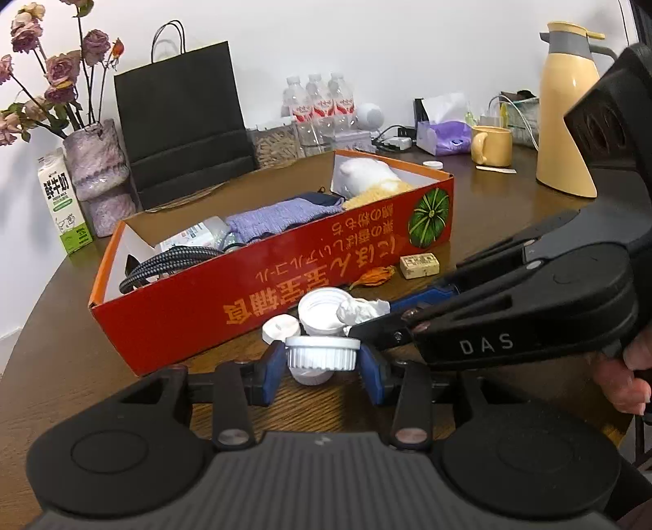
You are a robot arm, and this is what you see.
> does the point at (152, 279) sit closer to the lens than the point at (317, 444) does
1: Yes
2: No
2: No
> the camera and the point at (461, 420) less than 3.2 cm apart?
1: Yes
2: No
2: No
> From this vantage point, how far off is the point at (500, 329)?
1: 8.2 cm
2: 15.3 cm
1: 8.2 cm
> I want to know how far the point at (150, 410) is from the camera.
1: 3.1 cm
2: 6.2 cm
2: 6.2 cm
> Report the point-to-point distance between the point at (152, 279) and the point at (232, 346).
1: 3.6 cm
2: 1.7 cm
3: 16.5 cm
4: 7.7 cm
4: 7.7 cm
> Can you measure the point at (150, 410) to the point at (461, 420)?
1: 14.4 cm
2: 8.4 cm
3: 2.9 cm
4: 5.0 cm
2: 8.4 cm
> Any idea how far the point at (317, 444) is from the point at (500, 329)?
1: 11.0 cm
2: 6.4 cm
2: 6.4 cm
